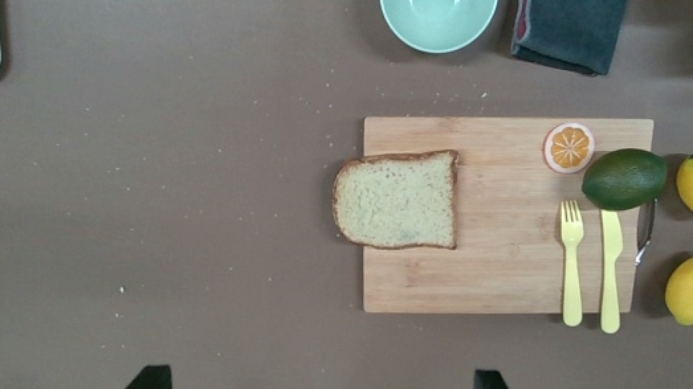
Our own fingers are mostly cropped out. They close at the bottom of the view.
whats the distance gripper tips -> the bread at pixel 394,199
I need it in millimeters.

425

